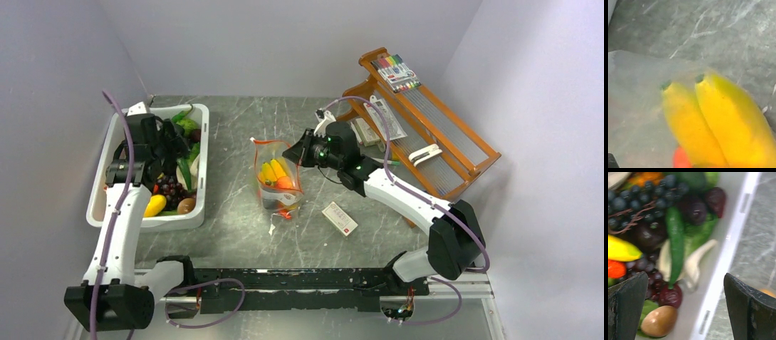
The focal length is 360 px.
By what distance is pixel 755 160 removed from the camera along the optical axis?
0.841 ft

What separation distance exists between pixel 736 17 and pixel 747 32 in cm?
2.1

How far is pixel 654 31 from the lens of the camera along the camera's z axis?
0.438 metres

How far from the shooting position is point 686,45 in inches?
16.13

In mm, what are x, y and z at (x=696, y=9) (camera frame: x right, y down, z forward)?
(3, -81, 413)

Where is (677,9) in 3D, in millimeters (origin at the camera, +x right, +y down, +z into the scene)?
(-18, -85, 428)

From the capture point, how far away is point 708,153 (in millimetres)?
270

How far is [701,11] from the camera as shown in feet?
1.347

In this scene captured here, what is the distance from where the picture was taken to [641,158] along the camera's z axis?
0.402m

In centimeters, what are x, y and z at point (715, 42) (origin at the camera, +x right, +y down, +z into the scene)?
(2.2, -4.2, 39.1)

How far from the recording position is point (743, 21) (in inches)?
15.00

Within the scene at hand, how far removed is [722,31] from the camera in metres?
0.390

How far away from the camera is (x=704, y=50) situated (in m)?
0.396

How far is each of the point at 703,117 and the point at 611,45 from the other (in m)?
0.248
